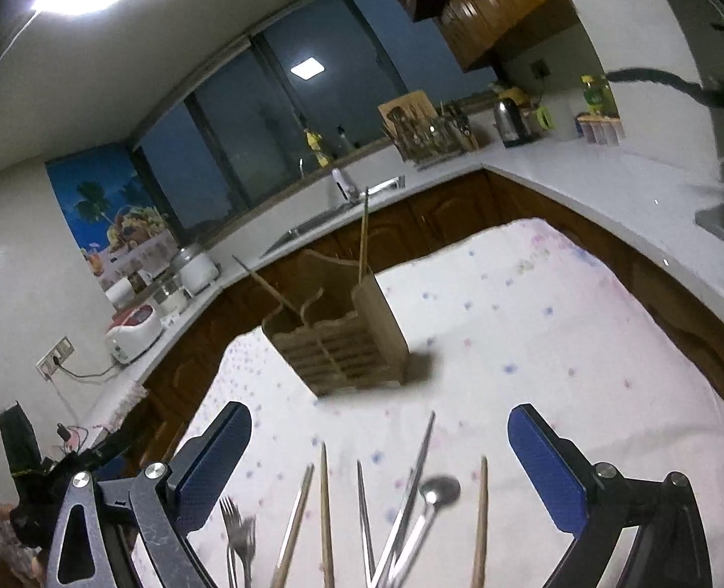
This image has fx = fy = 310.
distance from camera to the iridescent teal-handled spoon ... No iridescent teal-handled spoon in view
the metal spoon z-depth ... 22.6 centimeters
nearer item, the forks at (x=236, y=538) vs pixel (x=157, y=340) ... The forks at (x=236, y=538)
